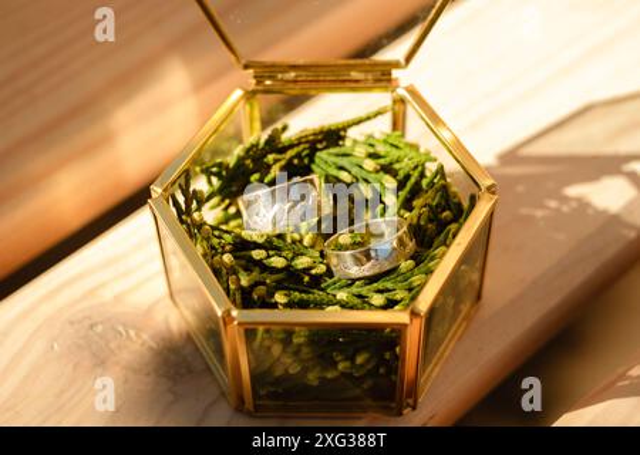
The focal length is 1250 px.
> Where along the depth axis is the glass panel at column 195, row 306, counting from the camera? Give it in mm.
307
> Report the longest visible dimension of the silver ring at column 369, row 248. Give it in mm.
21
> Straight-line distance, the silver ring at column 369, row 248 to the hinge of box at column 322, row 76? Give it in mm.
55
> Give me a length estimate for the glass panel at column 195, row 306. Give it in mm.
44
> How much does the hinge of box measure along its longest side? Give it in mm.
38
